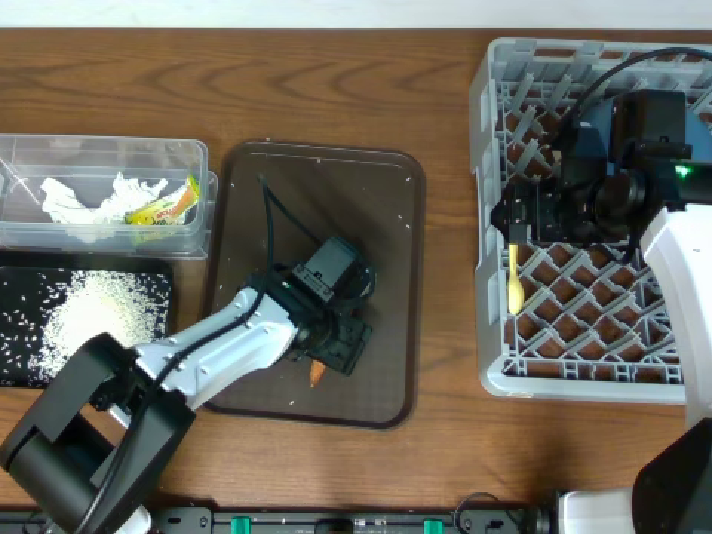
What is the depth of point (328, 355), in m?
0.797
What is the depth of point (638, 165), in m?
0.560
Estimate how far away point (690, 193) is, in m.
0.523
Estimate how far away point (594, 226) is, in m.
0.659
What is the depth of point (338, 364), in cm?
79.0
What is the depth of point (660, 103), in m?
0.591
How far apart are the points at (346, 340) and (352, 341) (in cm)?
0.7
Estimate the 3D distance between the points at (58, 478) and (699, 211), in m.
0.504
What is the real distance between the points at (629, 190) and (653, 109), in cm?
9.9
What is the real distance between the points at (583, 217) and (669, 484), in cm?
29.3
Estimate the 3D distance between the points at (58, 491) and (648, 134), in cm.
55.6
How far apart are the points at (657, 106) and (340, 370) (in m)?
0.419
